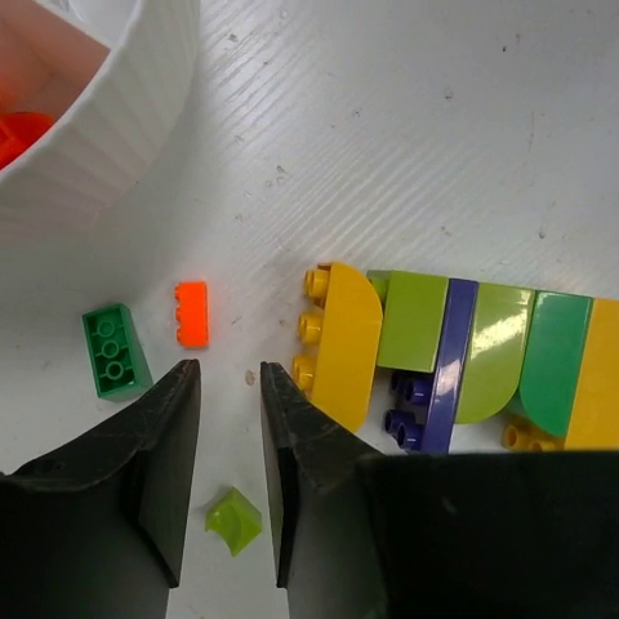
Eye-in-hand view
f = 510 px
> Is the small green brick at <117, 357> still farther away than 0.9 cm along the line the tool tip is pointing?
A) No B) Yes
B
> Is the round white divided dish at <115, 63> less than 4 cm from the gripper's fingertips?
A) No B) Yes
A
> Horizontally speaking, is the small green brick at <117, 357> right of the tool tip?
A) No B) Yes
A
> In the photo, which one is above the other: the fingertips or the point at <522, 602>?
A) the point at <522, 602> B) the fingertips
B
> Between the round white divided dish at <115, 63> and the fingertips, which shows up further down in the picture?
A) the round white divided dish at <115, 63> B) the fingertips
B
